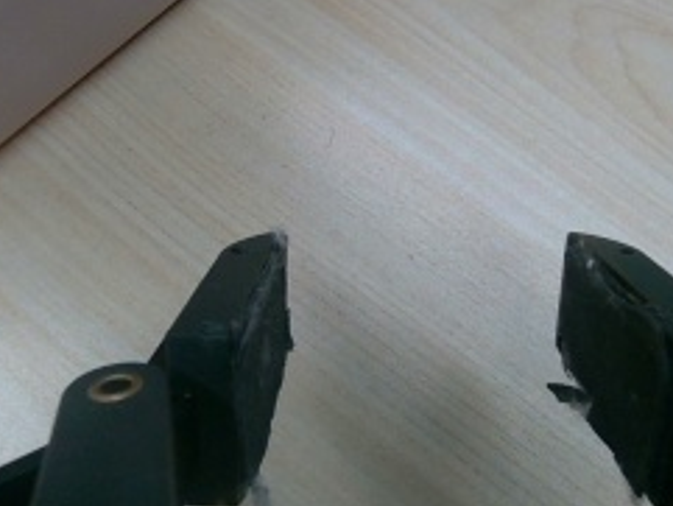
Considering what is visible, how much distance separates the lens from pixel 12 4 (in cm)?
11.8

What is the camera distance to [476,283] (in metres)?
0.13

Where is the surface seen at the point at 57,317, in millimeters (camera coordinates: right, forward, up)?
(-58, 129, -13)

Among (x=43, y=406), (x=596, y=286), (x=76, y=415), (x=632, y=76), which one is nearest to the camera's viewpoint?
(x=76, y=415)

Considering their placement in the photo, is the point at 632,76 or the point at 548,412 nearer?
the point at 548,412

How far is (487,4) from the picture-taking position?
16.1 centimetres

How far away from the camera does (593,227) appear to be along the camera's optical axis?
13.9 cm

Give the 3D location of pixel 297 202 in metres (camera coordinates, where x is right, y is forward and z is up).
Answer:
(-0.009, 0.139, 0.012)

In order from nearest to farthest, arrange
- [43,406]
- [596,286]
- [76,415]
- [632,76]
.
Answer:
[76,415], [596,286], [43,406], [632,76]

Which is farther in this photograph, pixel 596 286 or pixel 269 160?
pixel 269 160

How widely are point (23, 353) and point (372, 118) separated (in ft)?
0.30

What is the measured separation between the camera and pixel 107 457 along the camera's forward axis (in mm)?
58

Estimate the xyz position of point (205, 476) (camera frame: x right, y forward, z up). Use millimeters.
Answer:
(-15, 73, -27)

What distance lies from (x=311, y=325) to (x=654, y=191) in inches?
3.50

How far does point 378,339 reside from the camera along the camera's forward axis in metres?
0.13

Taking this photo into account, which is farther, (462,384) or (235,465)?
(462,384)

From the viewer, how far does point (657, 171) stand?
14.5 centimetres

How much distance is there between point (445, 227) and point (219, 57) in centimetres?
7.1

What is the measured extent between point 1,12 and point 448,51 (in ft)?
0.33

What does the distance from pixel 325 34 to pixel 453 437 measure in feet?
0.34

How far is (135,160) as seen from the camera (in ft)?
0.47

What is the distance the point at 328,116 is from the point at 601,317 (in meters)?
0.09

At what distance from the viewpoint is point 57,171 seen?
0.460ft
